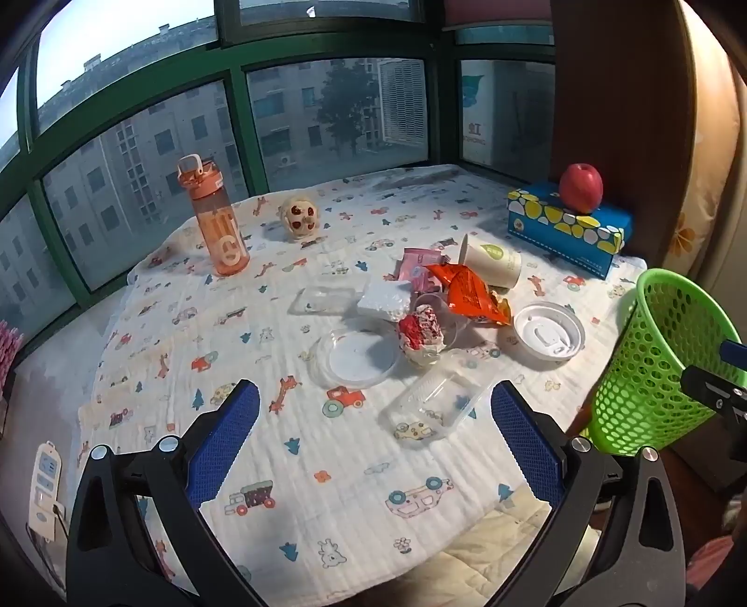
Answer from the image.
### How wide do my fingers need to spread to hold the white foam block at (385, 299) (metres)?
0.065 m, roughly.

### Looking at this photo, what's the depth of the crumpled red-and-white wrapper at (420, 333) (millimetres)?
283 mm.

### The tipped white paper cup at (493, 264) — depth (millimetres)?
Somewhere near 356 mm.

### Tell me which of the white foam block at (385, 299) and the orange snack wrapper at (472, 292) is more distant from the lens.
That would be the white foam block.

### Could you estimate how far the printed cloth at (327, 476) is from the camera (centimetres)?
Maybe 21.9 cm.

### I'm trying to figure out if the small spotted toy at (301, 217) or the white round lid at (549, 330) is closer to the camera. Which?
Should be the white round lid.

